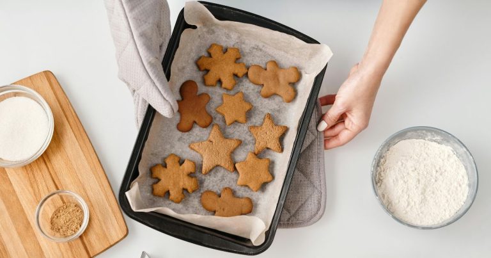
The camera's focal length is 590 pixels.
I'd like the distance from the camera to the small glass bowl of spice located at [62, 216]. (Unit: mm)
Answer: about 917 millimetres
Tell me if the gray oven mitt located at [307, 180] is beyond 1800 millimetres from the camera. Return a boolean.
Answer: false
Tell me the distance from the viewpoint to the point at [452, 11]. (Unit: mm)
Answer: about 1002 millimetres
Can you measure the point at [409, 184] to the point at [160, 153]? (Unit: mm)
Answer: about 397 millimetres
